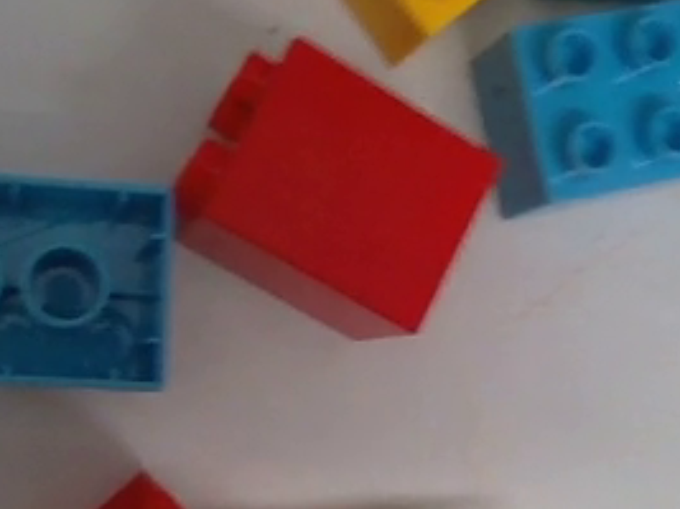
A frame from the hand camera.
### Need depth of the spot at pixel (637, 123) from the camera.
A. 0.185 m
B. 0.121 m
A.

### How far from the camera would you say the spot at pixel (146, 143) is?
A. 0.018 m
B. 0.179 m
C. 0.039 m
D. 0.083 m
B.

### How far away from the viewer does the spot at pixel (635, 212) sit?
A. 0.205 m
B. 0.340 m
A.

